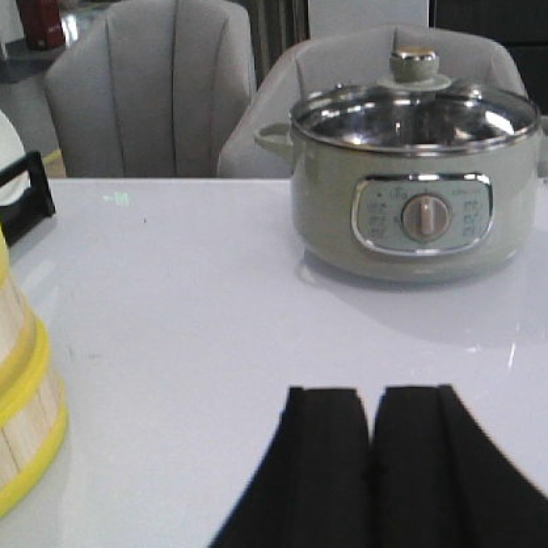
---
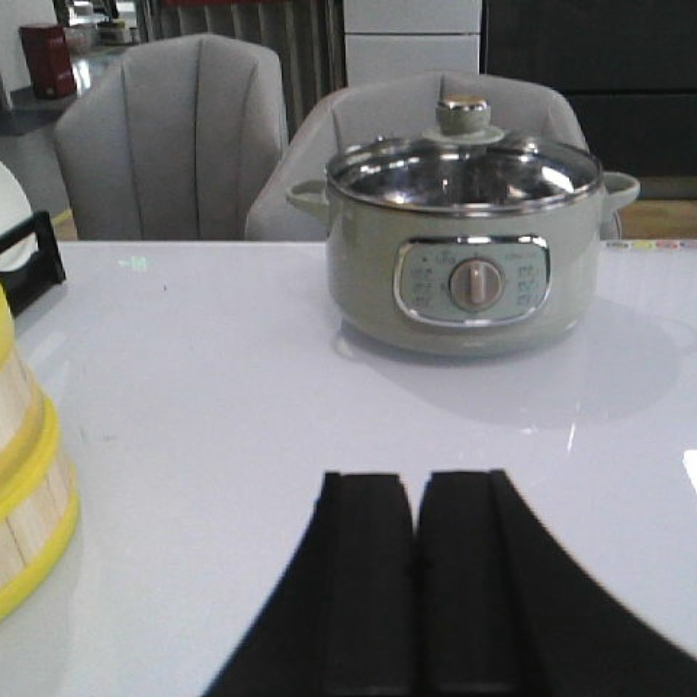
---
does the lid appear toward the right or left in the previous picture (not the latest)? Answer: right
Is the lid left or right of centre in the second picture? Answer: right
